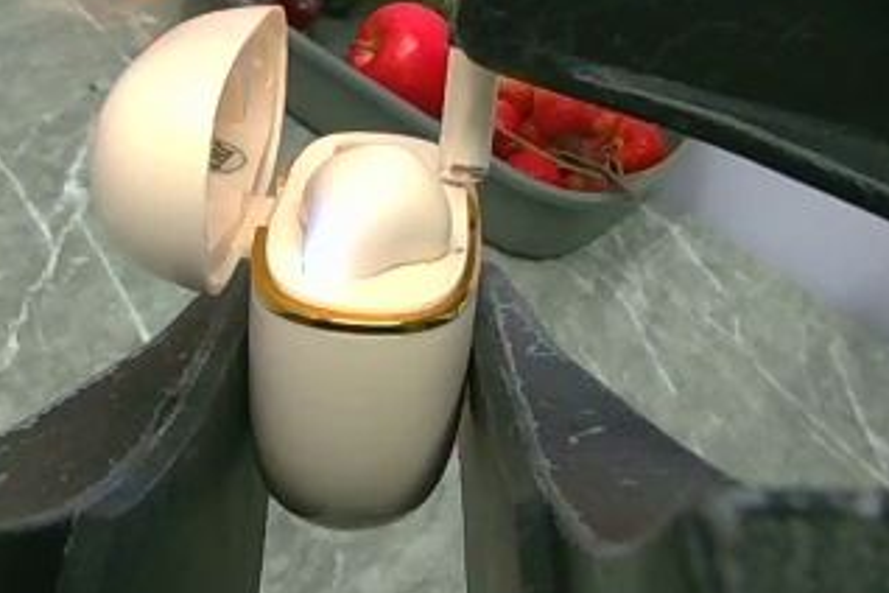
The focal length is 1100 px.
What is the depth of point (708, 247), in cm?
74.9
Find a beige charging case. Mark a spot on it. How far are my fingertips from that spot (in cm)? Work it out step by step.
Where the fingertips would meet: at (375, 283), depth ≈ 14.9 cm
Beige charging case: at (356, 250), depth ≈ 10.3 cm
Forward = object depth - fingertip depth = 10.3 - 14.9 = -4.6 cm
Right of the fingertips ≈ 0.0 cm
Down from the fingertips ≈ -0.8 cm
Total distance = sqrt(forward^2 + right^2 + down^2) = sqrt((-4.6)^2 + 0.0^2 + (-0.8)^2) = 4.7 cm
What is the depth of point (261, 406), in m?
0.108
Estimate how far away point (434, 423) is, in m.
0.106
